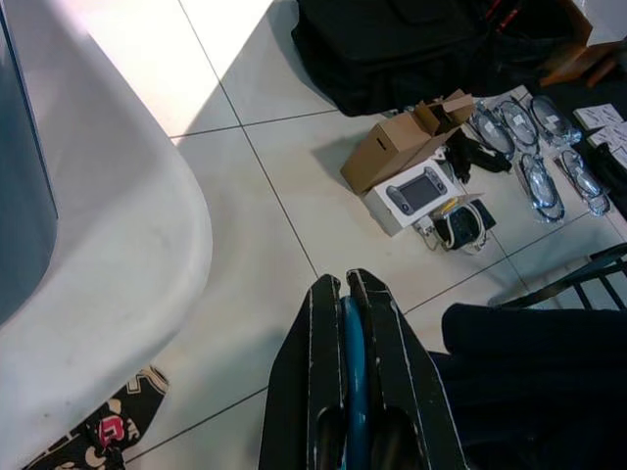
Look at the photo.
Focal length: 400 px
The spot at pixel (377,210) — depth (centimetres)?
96.3

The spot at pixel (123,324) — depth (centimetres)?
33.8

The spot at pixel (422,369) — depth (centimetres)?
7.1

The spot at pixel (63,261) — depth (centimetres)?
33.3

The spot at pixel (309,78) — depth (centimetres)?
108.1

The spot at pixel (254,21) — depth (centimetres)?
109.1

